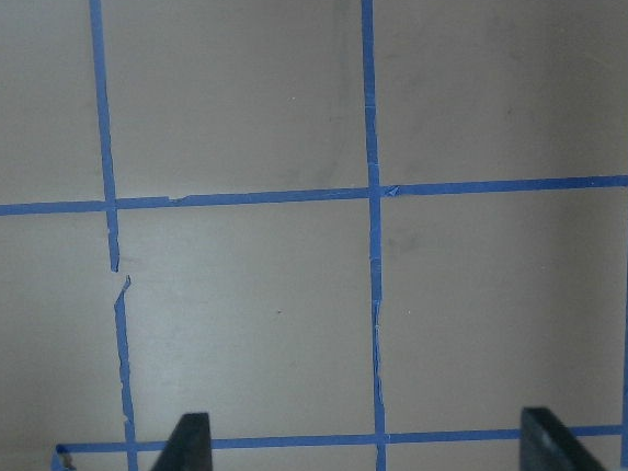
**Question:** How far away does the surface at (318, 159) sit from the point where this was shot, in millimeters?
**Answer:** roughly 464 millimeters

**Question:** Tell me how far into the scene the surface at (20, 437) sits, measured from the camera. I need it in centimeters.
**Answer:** roughly 50.8 centimeters

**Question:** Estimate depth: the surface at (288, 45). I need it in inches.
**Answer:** roughly 17.8 inches

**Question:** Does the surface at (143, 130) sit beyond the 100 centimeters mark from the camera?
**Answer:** no

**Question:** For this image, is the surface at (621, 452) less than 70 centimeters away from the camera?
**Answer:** yes

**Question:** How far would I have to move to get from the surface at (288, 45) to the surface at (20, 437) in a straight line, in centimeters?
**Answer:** roughly 46.1 centimeters

